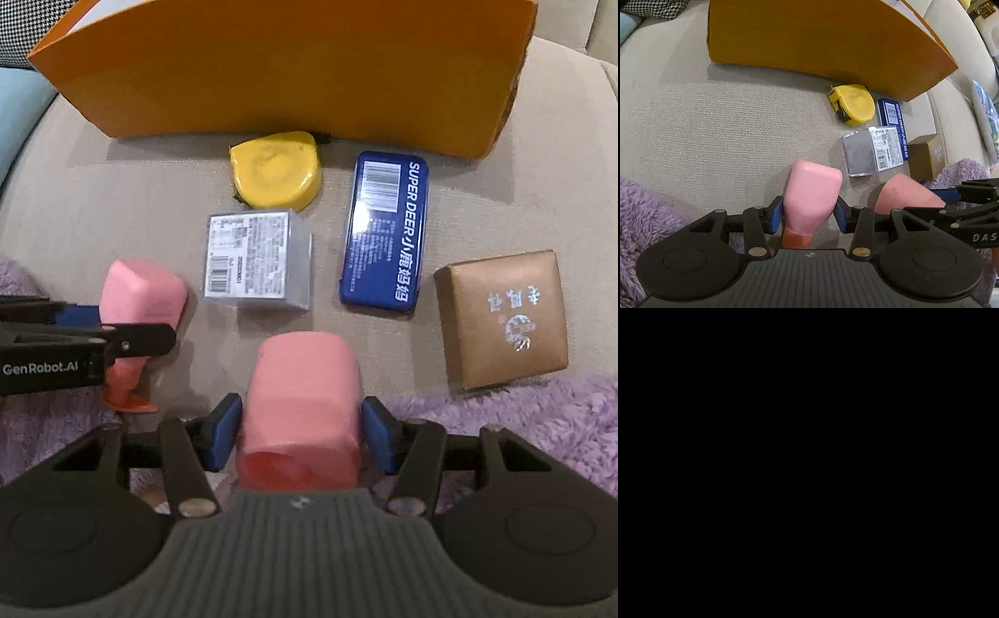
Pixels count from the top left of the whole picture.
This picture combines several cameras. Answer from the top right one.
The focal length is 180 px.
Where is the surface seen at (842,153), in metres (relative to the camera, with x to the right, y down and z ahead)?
(0.034, -0.004, 0.188)

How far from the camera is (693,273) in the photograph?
40 millimetres

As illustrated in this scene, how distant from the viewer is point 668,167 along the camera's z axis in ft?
0.390

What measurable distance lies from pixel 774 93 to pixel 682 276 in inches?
6.68

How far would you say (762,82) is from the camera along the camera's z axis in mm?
169

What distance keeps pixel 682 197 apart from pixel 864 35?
0.215 metres

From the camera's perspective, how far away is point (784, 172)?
16.0cm

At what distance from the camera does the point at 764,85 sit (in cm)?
16.9

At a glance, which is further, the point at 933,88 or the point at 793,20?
the point at 933,88

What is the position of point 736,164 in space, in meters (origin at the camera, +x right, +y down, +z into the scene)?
(-0.063, 0.007, 0.145)

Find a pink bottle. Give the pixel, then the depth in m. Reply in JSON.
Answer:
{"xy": [812, 199], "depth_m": 0.122}

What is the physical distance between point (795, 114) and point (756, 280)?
6.09 inches

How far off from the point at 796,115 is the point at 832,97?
4.6 cm

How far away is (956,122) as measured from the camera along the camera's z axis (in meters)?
0.363

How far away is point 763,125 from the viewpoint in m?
0.161

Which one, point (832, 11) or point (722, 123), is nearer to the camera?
point (832, 11)

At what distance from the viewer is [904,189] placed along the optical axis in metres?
0.166

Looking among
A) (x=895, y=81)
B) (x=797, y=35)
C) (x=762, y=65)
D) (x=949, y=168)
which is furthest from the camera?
(x=949, y=168)

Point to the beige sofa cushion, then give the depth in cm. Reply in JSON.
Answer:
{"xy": [714, 123], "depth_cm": 14.3}
